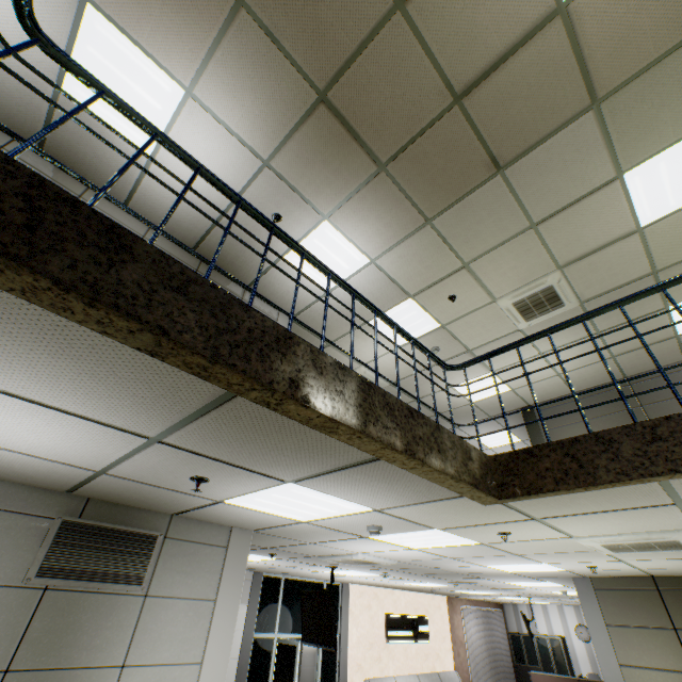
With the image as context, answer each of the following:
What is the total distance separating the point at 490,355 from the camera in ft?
10.1

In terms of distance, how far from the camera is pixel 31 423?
1.88 m

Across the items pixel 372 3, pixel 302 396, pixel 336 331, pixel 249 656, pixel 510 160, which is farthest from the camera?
pixel 249 656

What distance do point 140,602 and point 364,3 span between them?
19.1 feet

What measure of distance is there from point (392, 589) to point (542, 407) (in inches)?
342

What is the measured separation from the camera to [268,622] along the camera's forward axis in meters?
8.70

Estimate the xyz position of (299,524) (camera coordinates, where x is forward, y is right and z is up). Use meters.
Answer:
(3.76, -0.45, -2.02)

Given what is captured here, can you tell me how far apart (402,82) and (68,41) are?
3.31 metres

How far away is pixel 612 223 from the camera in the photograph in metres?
4.55

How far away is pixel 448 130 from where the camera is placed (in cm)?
378

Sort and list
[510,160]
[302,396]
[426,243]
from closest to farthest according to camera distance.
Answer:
[302,396]
[510,160]
[426,243]

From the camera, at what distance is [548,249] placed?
4941mm

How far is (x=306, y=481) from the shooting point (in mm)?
2473

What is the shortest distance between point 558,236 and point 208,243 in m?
5.04

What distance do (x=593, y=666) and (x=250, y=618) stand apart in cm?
1481

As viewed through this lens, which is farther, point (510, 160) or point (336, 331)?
point (336, 331)

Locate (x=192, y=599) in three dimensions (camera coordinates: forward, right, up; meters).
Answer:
(3.48, -1.52, -2.64)

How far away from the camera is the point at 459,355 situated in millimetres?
7000

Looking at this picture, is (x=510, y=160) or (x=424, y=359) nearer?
(x=510, y=160)

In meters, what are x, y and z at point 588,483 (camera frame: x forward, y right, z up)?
(2.00, 1.45, -0.84)

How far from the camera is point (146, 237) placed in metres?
4.86

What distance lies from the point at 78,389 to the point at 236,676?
31.7ft
